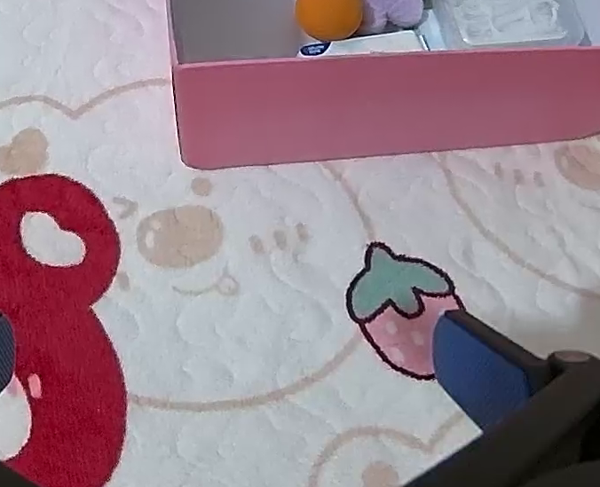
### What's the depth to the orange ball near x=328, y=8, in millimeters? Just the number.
381

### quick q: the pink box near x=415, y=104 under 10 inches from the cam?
no

